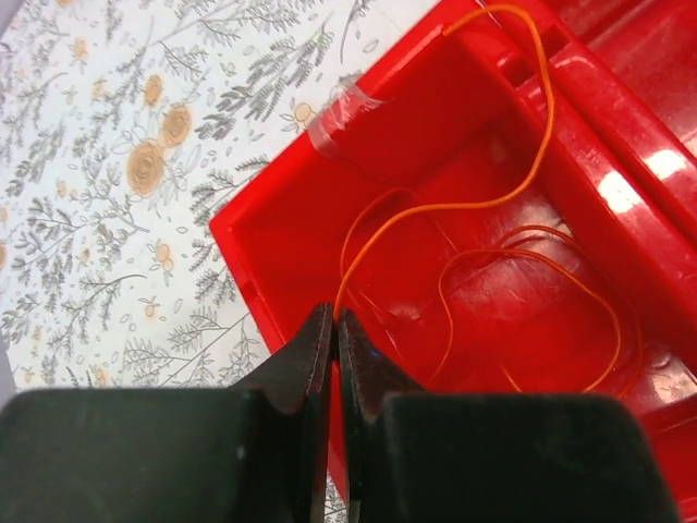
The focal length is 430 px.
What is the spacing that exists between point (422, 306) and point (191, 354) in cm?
16.2

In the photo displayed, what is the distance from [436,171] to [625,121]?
9.9cm

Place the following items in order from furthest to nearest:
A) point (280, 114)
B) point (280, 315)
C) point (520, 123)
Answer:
1. point (280, 114)
2. point (280, 315)
3. point (520, 123)

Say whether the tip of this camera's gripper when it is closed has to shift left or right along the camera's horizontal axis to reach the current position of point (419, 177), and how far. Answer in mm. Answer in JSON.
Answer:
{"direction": "right", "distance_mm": 37}

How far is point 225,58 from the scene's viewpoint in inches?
10.67

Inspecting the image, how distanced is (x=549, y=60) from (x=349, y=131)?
2.42 inches

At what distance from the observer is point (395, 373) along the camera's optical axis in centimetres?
8.8

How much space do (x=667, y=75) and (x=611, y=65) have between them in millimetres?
19

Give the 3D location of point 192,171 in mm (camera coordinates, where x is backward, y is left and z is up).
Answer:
(-283, 98, 62)

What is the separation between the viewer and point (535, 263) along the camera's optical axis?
0.593ft

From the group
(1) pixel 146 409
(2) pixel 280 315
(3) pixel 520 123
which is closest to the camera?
(1) pixel 146 409

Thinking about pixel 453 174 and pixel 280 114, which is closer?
pixel 453 174

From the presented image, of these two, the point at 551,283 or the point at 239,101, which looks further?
the point at 239,101

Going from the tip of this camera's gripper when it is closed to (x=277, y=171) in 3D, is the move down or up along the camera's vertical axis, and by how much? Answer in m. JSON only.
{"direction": "up", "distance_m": 0.051}

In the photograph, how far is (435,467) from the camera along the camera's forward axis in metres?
0.030

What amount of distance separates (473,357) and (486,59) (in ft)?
0.409

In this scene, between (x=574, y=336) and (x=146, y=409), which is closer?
(x=146, y=409)

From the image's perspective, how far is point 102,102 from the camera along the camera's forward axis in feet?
1.093

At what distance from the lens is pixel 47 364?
363 mm

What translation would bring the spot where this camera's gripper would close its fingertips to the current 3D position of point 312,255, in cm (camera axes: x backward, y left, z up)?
(-3.7, 1.1, 2.2)

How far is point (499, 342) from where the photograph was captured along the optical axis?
186 millimetres

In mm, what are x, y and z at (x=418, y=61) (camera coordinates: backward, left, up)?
(-129, -24, 62)

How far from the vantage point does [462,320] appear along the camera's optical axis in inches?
7.65

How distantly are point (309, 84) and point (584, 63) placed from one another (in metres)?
0.164

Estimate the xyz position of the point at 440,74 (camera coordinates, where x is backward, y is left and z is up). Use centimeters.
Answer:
(-13.4, -3.2, 6.0)

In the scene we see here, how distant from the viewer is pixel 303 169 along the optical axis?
148mm

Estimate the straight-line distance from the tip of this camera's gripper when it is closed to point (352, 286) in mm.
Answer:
60
